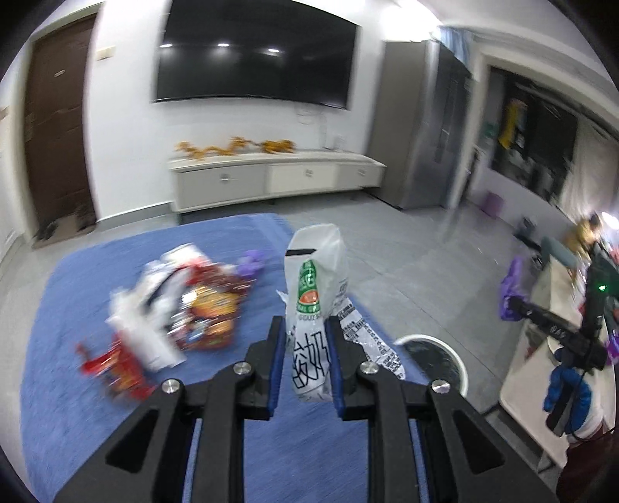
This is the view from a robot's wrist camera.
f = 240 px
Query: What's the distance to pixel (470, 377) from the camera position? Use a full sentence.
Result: The z-distance from the camera to pixel (470, 377) is 0.73 m.
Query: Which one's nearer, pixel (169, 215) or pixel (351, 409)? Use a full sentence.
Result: Between pixel (169, 215) and pixel (351, 409), the one more in the foreground is pixel (351, 409).
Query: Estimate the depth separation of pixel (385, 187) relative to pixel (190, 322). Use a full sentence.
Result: From the viewpoint, pixel (385, 187) is farther than pixel (190, 322) by approximately 1.88 m.
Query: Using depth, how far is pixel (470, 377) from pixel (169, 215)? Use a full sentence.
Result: Measured in 3D, the distance from pixel (470, 377) to pixel (169, 215) is 2.02 m.
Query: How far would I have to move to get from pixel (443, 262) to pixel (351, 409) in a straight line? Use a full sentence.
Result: As the crow flies, pixel (443, 262) to pixel (351, 409) is 1.68 m.
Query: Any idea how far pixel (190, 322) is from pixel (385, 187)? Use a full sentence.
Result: From pixel (190, 322) to pixel (385, 187) it is 2.25 m.
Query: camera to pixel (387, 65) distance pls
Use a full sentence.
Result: From the look of it, pixel (387, 65) is 1.61 m from the camera.
